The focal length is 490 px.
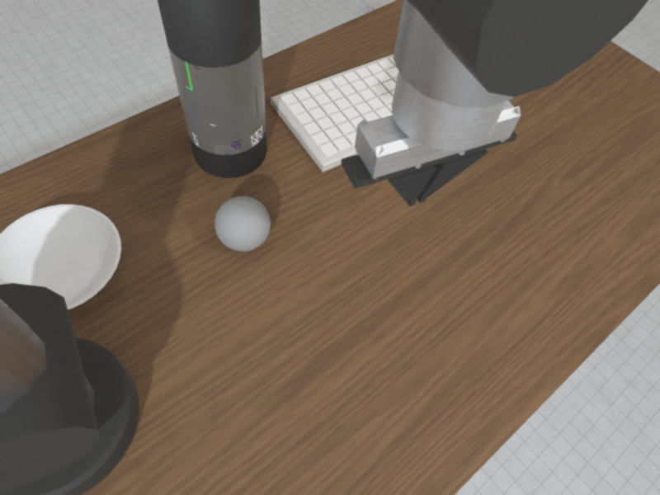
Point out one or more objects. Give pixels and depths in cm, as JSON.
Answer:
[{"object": "ball", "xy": [242, 223], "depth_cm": 48.2}, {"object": "bowl", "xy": [61, 252], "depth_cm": 50.4}]

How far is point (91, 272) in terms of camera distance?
1.622ft

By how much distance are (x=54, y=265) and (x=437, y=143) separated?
1.327ft

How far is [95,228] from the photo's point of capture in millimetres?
511

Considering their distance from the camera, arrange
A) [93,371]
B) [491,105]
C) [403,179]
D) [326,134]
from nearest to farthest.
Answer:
[491,105] < [403,179] < [93,371] < [326,134]

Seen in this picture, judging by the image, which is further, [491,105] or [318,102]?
[318,102]

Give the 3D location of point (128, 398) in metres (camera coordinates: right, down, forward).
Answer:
(-0.166, 0.125, 0.406)

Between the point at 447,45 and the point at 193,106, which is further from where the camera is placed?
the point at 193,106

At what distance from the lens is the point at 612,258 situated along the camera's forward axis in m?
0.557

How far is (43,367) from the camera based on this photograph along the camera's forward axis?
0.313 m

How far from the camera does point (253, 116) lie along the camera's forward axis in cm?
51.6

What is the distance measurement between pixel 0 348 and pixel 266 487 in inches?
9.43

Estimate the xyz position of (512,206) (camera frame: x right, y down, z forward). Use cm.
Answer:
(21.7, -4.8, 58.5)

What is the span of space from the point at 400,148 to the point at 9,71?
2.074 metres

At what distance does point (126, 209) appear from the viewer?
542 mm

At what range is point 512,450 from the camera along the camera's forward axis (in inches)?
50.17

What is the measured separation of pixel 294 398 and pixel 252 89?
0.981 feet

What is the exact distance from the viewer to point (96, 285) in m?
0.480
